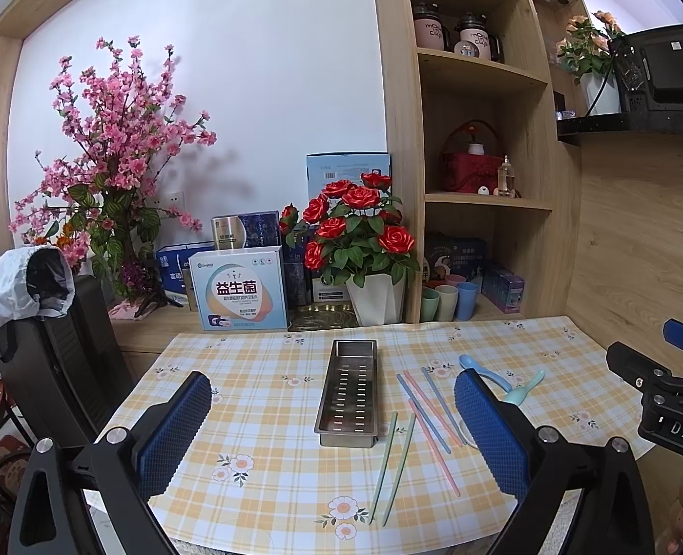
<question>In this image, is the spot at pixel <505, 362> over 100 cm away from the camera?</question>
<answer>No.</answer>
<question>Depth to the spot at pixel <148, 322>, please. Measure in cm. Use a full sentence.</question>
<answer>The estimated depth of the spot at pixel <148, 322> from the camera is 90.7 cm.</answer>
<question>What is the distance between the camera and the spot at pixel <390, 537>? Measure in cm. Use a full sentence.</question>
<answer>From the viewpoint of this photo, the spot at pixel <390, 537> is 26.3 cm away.</answer>
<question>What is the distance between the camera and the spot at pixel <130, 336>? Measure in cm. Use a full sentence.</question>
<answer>The spot at pixel <130, 336> appears at a camera distance of 81.3 cm.</answer>
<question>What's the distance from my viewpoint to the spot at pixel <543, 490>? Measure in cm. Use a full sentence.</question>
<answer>The spot at pixel <543, 490> lies at roughly 4.6 cm from the camera.</answer>
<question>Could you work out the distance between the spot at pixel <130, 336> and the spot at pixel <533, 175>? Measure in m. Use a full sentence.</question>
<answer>The spot at pixel <533, 175> lies at a distance from the spot at pixel <130, 336> of about 1.394 m.</answer>
